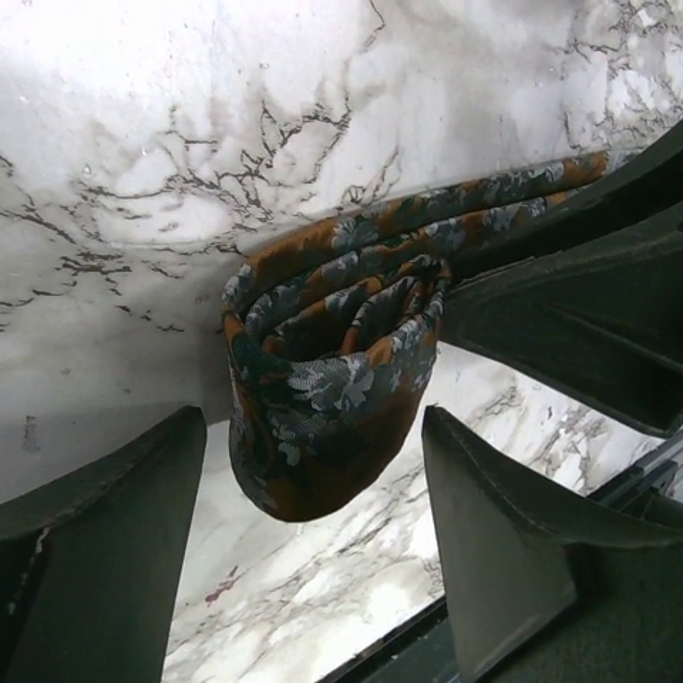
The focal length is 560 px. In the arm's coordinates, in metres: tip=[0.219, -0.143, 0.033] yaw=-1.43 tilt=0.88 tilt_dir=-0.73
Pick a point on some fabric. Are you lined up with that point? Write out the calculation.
Fabric: pixel (330, 313)
Where the gripper would land, going straight down: (312, 418)
Error right in the image ≈ 0.013 m
Error up in the image ≈ 0.025 m
Image right, in the arm's axes = (cos(yaw), sin(yaw)) = (cos(-1.43), sin(-1.43)) = (0.140, -0.990)
Image up, in the arm's axes = (-sin(yaw), cos(yaw)) = (0.990, 0.140)
Move = error right × image right + error up × image up = 0.013 × (0.140, -0.990) + 0.025 × (0.990, 0.140) = (0.027, -0.009) m
New position = tip + move = (0.219, -0.143) + (0.027, -0.009) = (0.246, -0.152) m
Length of the move = √(0.027² + (-0.009)²) = 0.028 m
Lined up (within 0.02 m)? 0.028 ≥ 0.02, so no
